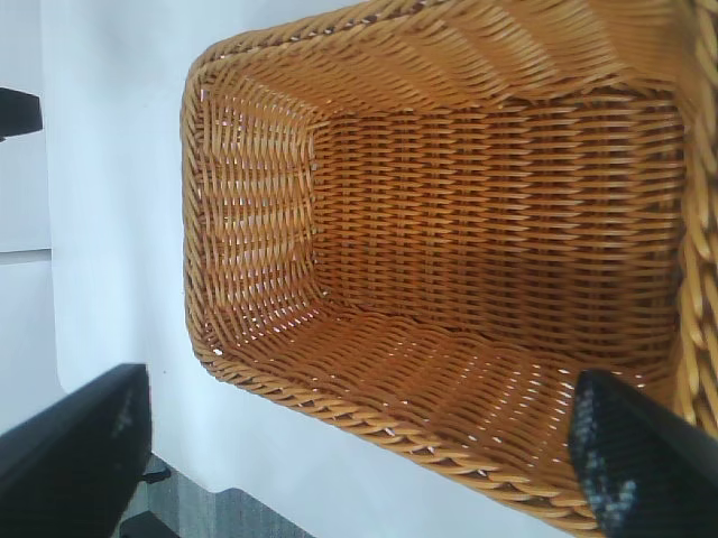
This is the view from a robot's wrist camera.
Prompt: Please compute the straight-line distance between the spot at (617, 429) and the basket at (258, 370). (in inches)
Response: Roughly 9.3 inches

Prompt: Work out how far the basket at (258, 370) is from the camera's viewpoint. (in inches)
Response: Roughly 12.3 inches

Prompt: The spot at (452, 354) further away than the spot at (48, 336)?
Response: No

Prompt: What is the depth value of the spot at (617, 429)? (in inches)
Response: Roughly 4.1 inches

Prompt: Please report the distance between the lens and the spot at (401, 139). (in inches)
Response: Roughly 12.8 inches

